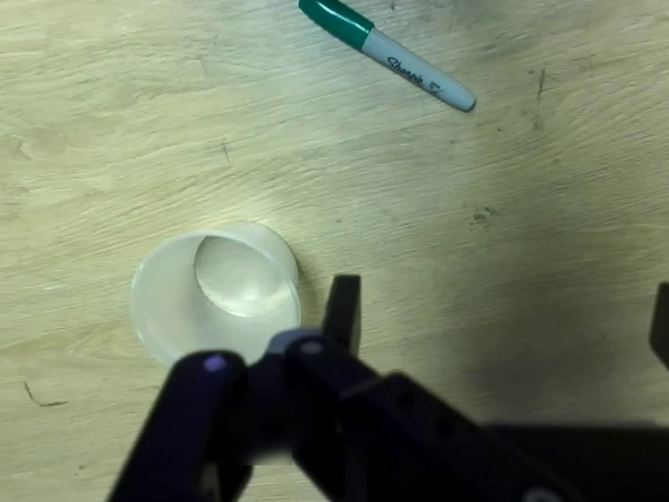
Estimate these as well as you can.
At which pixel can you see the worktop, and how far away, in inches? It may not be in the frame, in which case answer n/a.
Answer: (61, 164), 17.6 inches
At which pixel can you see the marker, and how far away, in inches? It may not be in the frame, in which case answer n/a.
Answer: (387, 52), 14.9 inches
